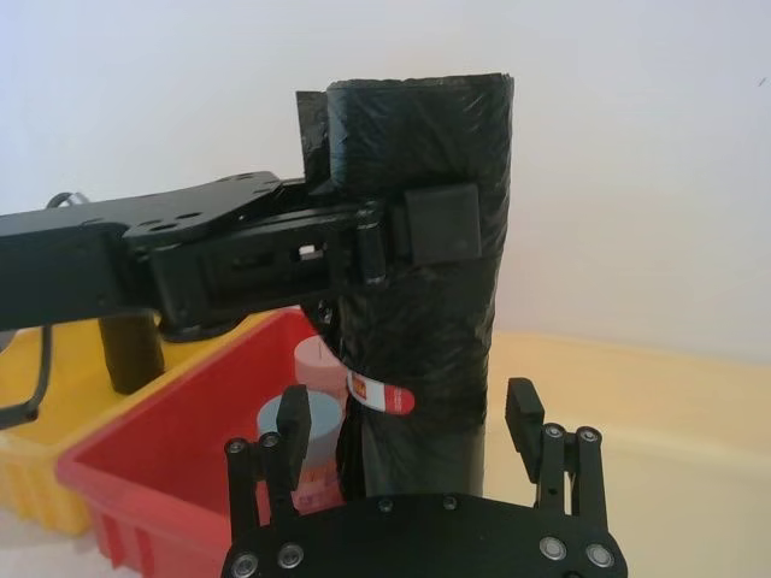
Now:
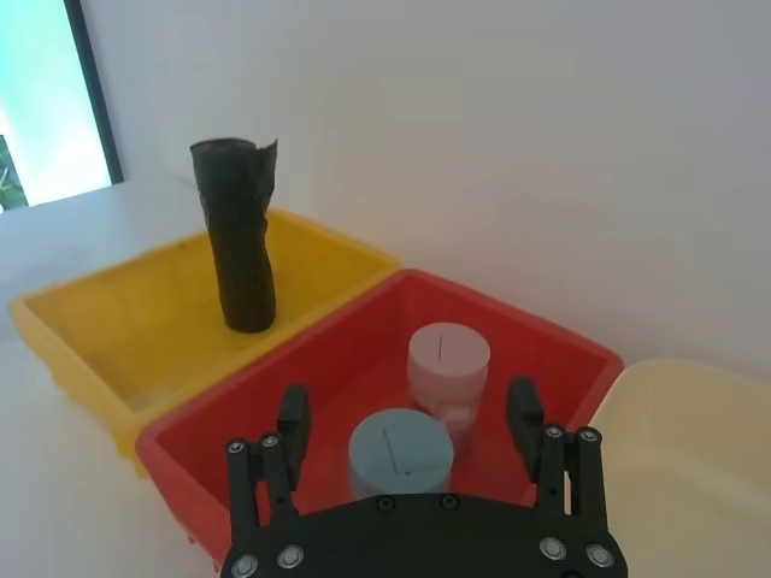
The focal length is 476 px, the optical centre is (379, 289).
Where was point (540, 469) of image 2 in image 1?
on the gripper
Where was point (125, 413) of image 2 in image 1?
[37, 449]
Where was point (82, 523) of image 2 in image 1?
out of view
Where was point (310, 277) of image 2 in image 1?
hidden
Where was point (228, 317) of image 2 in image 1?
[116, 377]
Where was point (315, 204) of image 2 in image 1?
hidden
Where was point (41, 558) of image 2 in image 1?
out of view
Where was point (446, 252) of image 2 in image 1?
hidden
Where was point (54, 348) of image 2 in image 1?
out of view
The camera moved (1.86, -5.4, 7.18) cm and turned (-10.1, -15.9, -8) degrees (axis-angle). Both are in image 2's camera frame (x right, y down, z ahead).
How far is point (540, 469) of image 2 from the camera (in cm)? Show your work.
Same point in image 1: it moves with the camera, so can't triangulate
Depth by eye: about 14.2 cm
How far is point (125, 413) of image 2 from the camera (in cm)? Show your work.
Same point in image 1: (37, 449)
Lens distortion: small
Without the rotation = (37, 449) rotated by (10.1, 15.9, 8) degrees = (205, 312)
Shift in y = 312 - 413 = -101 px
Pixels from centre = 312 - 289 = 23 px
Depth = (focal length * move down - pixels from centre * move ahead) / shift = (476 * (-5.4) - 23 * 7.18) / (-101) = (-2570.4 - 165.14) / (-101) = -2735.54 / (-101) = 27.1 cm
